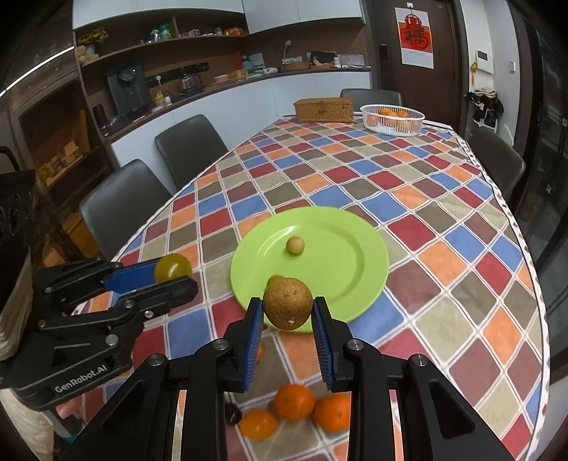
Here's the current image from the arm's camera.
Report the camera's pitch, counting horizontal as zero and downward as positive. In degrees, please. 41
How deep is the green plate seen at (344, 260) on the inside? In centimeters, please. 1.5
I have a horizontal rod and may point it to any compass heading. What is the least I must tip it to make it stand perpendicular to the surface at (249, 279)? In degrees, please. 69
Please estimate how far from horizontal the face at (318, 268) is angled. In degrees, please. 0
